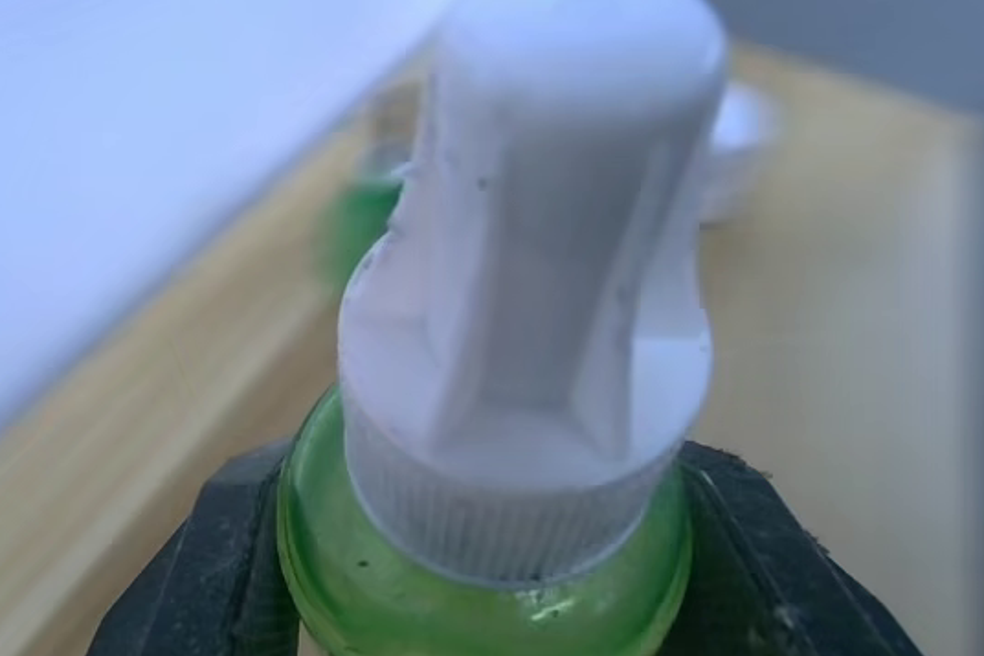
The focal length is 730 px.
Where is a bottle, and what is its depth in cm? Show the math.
Location: (485, 539)
Opposite edges: (339, 331), (709, 370)
Apparent size = sqrt((709 - 339)^2 + (370 - 331)^2) = 372 px
True size: about 3.0 cm
Depth = focal length * true size / apparent size = 730 * 3.0 / 372 = 5.9 cm
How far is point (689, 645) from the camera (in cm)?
7.2
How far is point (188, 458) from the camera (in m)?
0.239
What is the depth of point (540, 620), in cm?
6.3
